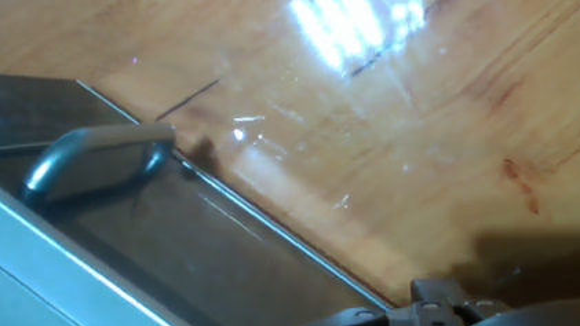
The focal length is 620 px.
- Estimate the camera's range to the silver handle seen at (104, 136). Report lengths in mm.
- 354 mm
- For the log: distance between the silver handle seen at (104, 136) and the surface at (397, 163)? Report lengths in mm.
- 253 mm
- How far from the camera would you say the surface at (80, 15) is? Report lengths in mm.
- 552 mm
